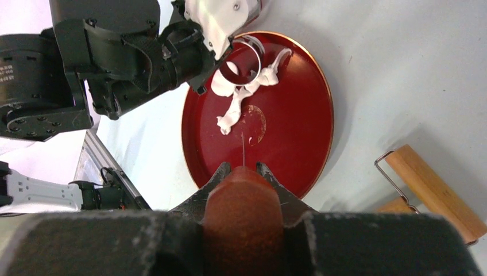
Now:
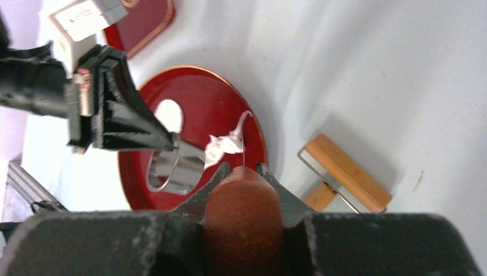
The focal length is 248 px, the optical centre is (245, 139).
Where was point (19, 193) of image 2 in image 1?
[91, 157]
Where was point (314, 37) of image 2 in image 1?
[413, 42]
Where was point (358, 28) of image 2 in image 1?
[471, 35]
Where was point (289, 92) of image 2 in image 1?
[373, 98]
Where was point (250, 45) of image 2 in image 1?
[337, 45]
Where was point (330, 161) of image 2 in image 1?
[414, 176]
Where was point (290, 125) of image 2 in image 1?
[369, 132]
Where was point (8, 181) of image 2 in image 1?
[84, 146]
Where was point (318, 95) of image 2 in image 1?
[407, 104]
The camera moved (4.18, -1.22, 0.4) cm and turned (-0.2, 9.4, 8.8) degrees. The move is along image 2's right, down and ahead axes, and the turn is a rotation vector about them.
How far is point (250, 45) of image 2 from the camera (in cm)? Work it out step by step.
Match in image 1: (337, 45)
Lens distortion: small
With the camera's turn undone = (337, 45) rotated by (0.2, -9.4, -8.8) degrees = (279, 38)
Disparity in x = 279 − 250 = 29 px
Pixels from centre = 279 − 245 = 34 px
Depth = (focal length × move right − pixels from centre × move ahead) ÷ disparity = (248 × 4.18 − 34 × 0.4) ÷ 29 = (1036.64 − 13.6) ÷ 29 = 1023.04 ÷ 29 = 35.3 cm
